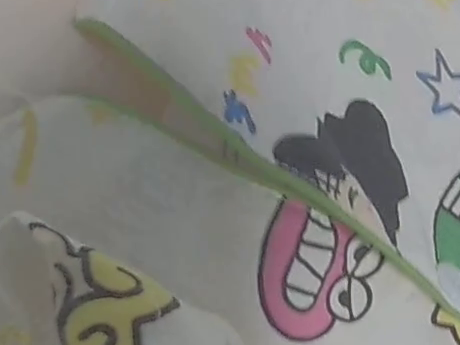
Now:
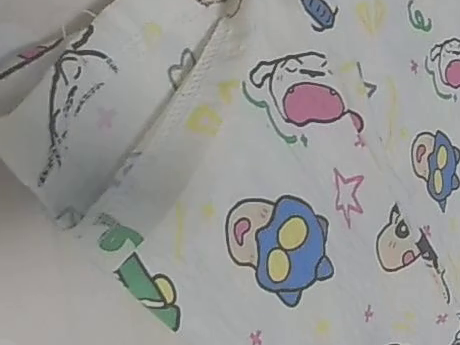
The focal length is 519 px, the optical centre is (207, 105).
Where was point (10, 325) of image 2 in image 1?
out of view
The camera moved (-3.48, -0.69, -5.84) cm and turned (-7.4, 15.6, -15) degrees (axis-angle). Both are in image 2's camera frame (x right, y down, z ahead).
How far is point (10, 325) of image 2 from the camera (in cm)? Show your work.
Same point in image 1: out of view, so can't triangulate
Depth by eye: about 14.9 cm
